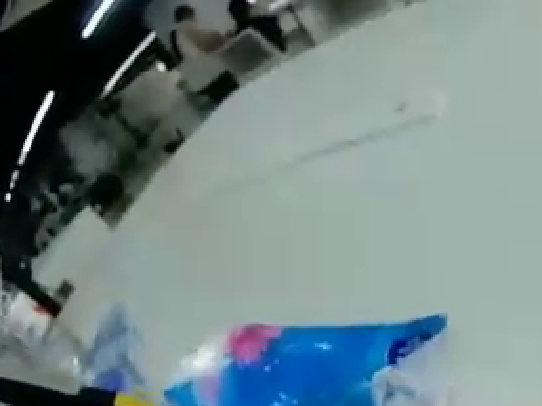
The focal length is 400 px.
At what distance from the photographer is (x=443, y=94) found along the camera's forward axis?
315 millimetres

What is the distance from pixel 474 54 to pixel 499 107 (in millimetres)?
136

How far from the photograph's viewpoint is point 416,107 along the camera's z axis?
32.4 cm

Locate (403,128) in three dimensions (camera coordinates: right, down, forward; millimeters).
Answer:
(103, -62, 309)

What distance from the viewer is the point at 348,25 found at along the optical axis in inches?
90.32

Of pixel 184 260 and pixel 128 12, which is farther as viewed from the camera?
pixel 128 12

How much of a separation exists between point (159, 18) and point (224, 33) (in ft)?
6.149

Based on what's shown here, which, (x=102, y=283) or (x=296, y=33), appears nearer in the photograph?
(x=102, y=283)

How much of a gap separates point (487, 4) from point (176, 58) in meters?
3.074

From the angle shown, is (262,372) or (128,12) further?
(128,12)

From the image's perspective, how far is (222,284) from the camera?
30.6 centimetres

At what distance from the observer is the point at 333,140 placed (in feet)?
1.249

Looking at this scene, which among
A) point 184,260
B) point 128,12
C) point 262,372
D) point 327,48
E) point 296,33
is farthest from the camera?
point 128,12

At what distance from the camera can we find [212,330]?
0.881 feet

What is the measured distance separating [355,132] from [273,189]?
0.092 m

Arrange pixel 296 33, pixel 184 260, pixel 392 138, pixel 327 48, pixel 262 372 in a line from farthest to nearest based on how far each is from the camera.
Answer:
pixel 296 33 → pixel 327 48 → pixel 184 260 → pixel 392 138 → pixel 262 372

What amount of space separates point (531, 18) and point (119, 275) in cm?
61.6

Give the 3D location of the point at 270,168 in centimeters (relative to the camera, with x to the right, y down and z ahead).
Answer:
(-0.2, -3.6, 42.9)

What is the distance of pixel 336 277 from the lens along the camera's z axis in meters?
0.222

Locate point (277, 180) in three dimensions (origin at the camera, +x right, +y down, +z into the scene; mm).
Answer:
(6, -22, 392)

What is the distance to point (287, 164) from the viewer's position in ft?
1.333

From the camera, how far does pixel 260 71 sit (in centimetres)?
295.8

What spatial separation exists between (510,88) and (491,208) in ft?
0.457
